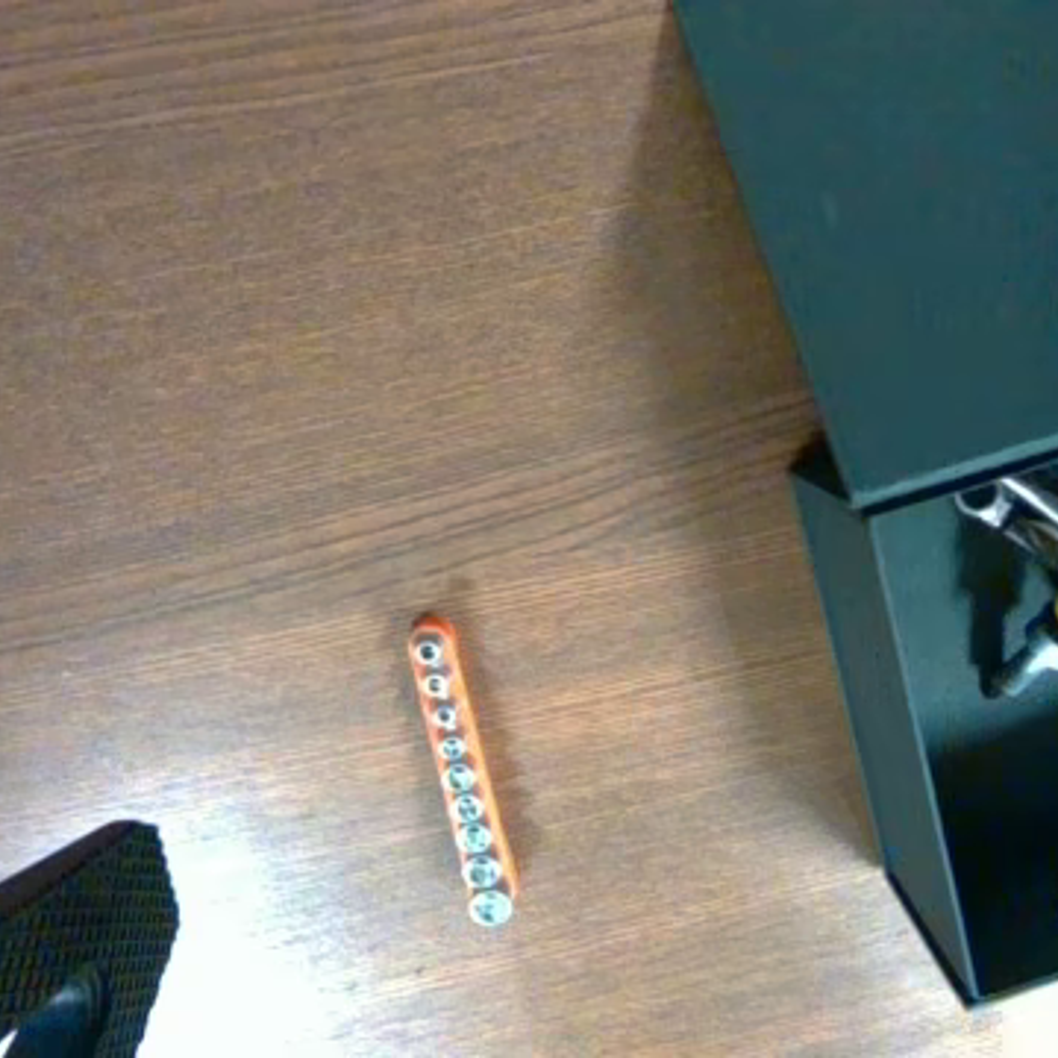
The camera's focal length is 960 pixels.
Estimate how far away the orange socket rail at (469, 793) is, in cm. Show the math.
Real size ≈ 12.6 cm
Edge pixels: (427, 615), (501, 924)
Apparent size = √((501 - 427)² + (924 - 615)²) = 318 px
Depth = focal length × real size / apparent size = 960 × 12.6 / 318 = 38.0 cm
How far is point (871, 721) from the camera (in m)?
0.353
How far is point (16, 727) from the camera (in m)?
0.359
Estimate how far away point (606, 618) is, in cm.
36.6
